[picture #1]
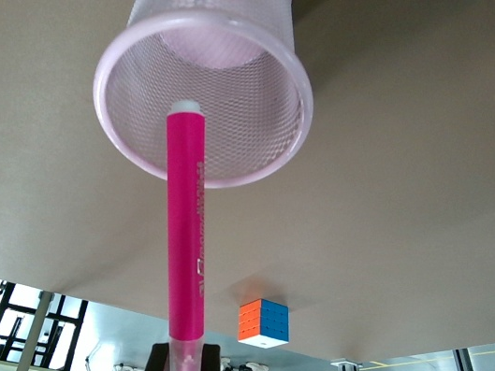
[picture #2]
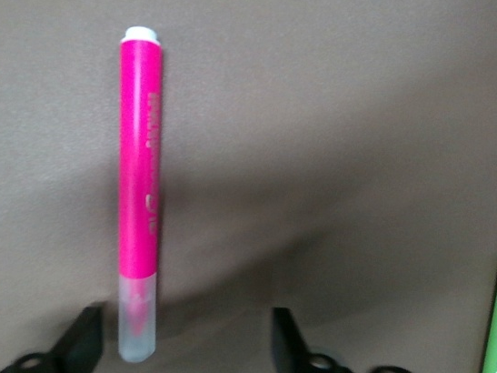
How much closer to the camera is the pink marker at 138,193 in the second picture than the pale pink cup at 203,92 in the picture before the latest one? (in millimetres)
79 millimetres
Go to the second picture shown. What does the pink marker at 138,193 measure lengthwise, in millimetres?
132 millimetres
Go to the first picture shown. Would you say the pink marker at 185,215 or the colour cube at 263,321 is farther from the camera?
the colour cube
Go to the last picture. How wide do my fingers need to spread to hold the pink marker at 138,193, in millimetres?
15 millimetres
